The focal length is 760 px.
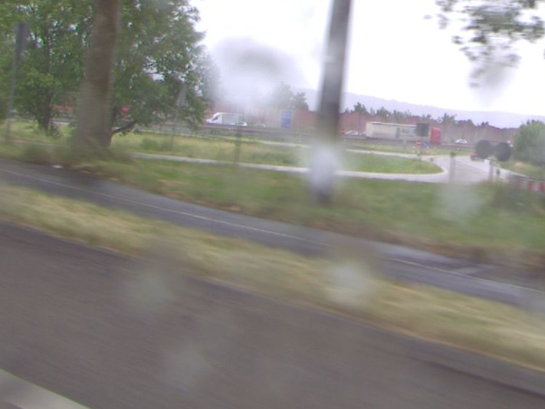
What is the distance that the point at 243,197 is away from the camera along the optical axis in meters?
14.8

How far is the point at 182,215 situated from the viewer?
11236 millimetres

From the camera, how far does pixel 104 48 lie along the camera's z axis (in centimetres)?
1618

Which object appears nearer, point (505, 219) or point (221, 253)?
point (221, 253)

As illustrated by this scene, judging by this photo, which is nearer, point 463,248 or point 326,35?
point 463,248

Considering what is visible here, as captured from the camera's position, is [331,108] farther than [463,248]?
Yes

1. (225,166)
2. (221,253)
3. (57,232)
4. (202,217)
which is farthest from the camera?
(225,166)

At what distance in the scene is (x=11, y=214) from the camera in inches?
355

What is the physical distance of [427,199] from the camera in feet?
65.2

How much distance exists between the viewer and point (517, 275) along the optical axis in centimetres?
908

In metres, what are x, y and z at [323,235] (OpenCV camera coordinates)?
(0.75, 0.42, 10.97)

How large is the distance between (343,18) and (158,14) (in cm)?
599

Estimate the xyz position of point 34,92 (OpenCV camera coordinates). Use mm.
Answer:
(-23517, -11079, 81384)

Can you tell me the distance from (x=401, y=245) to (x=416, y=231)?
3.02 ft

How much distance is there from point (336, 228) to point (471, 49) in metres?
4.65

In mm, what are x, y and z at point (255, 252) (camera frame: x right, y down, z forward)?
(-139, 462, 8043)

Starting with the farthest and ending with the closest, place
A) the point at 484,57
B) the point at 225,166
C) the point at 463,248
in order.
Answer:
the point at 225,166 → the point at 484,57 → the point at 463,248

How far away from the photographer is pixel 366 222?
1207cm

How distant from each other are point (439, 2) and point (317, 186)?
4.15 m

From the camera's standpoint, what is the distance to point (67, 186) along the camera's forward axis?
43.4ft

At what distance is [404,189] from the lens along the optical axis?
22837 millimetres

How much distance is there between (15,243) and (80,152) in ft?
25.6

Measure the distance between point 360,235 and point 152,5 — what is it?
33.6 feet
